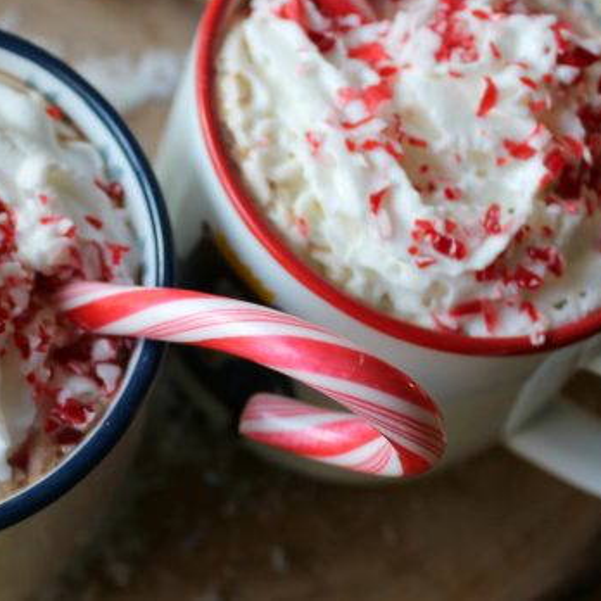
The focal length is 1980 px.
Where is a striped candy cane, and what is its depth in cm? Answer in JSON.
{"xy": [296, 354], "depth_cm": 29.3}
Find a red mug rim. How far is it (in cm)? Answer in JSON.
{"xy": [351, 301], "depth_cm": 31.4}
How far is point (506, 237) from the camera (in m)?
0.316
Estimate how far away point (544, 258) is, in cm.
32.1
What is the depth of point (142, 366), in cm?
30.7
